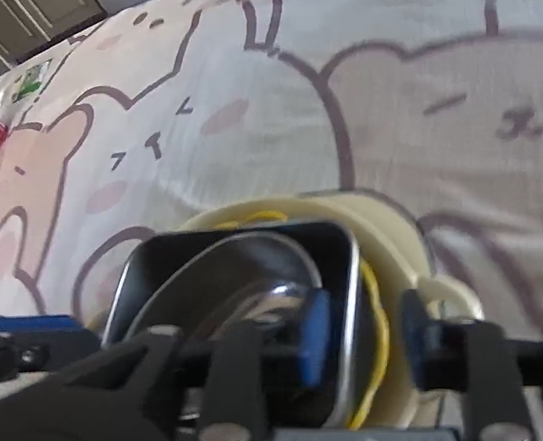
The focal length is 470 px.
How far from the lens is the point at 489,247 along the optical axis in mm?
264

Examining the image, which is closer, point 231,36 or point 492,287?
point 492,287

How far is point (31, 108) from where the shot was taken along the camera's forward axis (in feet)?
2.06

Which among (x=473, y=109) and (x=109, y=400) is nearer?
(x=109, y=400)

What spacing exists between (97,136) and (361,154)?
316mm

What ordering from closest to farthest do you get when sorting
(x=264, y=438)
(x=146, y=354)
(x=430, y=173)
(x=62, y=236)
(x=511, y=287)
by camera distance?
1. (x=264, y=438)
2. (x=146, y=354)
3. (x=511, y=287)
4. (x=430, y=173)
5. (x=62, y=236)

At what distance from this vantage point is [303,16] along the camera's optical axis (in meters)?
0.45

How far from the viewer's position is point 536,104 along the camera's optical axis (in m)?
0.29

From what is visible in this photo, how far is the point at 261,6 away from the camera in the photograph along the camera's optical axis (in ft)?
1.61

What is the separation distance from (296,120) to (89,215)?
0.742ft

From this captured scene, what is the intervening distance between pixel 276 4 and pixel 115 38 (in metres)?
0.26

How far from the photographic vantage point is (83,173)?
48.4 cm

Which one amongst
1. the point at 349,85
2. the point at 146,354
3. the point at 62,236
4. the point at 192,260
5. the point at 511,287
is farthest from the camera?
the point at 62,236

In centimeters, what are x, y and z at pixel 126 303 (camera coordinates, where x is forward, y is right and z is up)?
(22.3, -7.2, -4.1)

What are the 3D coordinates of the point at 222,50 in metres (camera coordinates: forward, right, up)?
(0.478, -0.057, 0.178)

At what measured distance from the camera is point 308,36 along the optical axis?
1.415 feet

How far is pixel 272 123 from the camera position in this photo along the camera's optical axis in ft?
1.29

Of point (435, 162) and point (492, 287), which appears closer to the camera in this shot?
point (492, 287)

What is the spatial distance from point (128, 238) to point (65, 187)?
0.460 ft

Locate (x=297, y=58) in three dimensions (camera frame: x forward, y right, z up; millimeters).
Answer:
(421, 21, 150)

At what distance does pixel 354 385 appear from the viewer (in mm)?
185

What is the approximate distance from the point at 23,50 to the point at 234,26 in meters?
2.70

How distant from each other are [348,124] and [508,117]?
0.403ft
